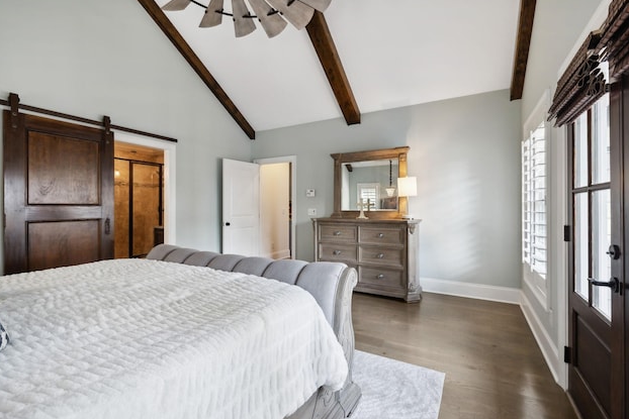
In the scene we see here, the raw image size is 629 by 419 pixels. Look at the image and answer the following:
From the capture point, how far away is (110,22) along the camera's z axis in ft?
10.8

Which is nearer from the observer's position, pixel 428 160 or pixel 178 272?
pixel 178 272

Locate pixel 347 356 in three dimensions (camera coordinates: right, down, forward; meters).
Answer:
(0.18, 0.81, 1.57)

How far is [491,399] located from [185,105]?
4.74 metres

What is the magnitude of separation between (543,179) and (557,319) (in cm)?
112

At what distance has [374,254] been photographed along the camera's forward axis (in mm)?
3767

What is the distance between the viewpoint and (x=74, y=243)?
3050mm

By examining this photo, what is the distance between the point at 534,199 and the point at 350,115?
2634 millimetres

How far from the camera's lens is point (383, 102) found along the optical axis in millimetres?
4148

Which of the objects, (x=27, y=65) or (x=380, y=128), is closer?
(x=27, y=65)

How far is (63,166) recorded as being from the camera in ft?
9.72

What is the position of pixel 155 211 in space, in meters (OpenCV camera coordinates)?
(-3.48, 0.04, 6.18)

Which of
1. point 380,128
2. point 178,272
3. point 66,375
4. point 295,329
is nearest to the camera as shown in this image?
point 66,375

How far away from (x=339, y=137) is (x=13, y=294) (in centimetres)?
408

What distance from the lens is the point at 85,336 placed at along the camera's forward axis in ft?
2.81

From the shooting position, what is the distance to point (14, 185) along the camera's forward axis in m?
2.66

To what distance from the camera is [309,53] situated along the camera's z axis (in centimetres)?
373

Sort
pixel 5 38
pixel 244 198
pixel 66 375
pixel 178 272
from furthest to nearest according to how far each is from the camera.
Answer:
pixel 244 198
pixel 5 38
pixel 178 272
pixel 66 375

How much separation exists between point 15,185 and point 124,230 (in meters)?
3.18

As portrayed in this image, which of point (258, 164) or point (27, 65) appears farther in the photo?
point (258, 164)

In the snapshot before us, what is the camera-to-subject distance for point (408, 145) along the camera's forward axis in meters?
4.09

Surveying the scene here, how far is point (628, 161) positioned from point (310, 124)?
4.20m

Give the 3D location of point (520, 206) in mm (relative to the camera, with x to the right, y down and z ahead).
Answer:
(2517, -39, 3459)
